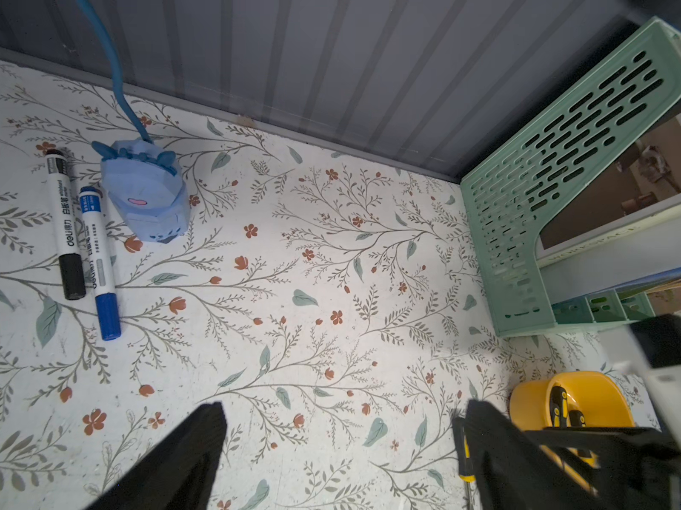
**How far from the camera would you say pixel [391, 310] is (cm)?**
37.2 cm

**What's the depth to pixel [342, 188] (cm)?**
40.8 cm

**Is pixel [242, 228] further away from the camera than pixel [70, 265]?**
yes

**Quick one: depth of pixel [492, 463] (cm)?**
7.9 cm

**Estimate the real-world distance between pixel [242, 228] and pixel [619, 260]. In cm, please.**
43.1 cm

